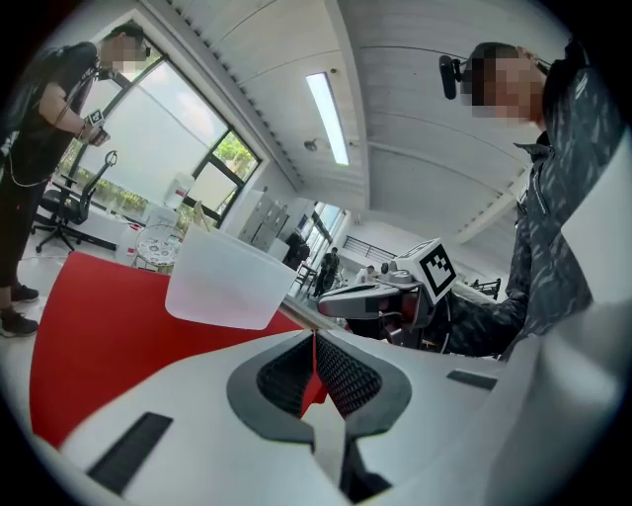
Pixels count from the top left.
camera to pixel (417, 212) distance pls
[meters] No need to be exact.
2.69 meters
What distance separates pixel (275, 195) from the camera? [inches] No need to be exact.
133 inches
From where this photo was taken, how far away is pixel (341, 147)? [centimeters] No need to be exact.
172 centimeters
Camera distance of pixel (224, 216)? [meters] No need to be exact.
2.82 meters
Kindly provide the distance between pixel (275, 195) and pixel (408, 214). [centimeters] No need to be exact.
308 centimeters
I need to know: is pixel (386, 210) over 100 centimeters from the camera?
Yes
